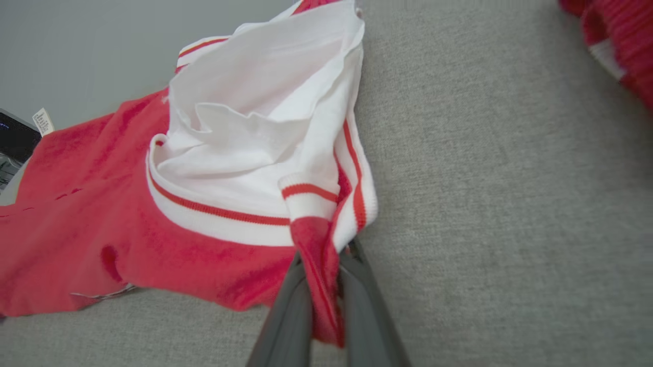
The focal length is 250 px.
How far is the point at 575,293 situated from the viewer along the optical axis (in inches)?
2.96

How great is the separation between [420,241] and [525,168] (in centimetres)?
4.9

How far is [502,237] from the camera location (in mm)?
88

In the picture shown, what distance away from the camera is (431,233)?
9.7 cm

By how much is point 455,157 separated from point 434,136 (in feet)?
0.047

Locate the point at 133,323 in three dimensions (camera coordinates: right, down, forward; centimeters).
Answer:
(-10.6, 6.6, 13.6)

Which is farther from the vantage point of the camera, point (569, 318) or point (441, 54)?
point (441, 54)

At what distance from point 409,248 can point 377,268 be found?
0.048 ft

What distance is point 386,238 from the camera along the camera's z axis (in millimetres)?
102

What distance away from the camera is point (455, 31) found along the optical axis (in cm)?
13.9

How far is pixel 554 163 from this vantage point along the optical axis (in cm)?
9.1

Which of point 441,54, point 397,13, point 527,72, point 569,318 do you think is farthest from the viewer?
point 397,13

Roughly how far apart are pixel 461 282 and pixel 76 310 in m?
0.231

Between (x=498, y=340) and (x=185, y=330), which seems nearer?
(x=498, y=340)

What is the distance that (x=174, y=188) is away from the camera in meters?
0.111

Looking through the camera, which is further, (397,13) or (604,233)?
(397,13)

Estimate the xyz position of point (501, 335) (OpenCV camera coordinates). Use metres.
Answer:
(0.055, 0.042, 0.078)

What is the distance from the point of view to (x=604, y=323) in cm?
7.0

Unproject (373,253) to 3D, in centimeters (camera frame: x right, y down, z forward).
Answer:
(1.9, 2.0, 10.1)

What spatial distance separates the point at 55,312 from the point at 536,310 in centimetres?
28.2

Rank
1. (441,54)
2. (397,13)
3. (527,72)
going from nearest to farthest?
(527,72)
(441,54)
(397,13)

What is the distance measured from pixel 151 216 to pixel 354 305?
111 millimetres

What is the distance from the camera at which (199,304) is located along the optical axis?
0.405 ft
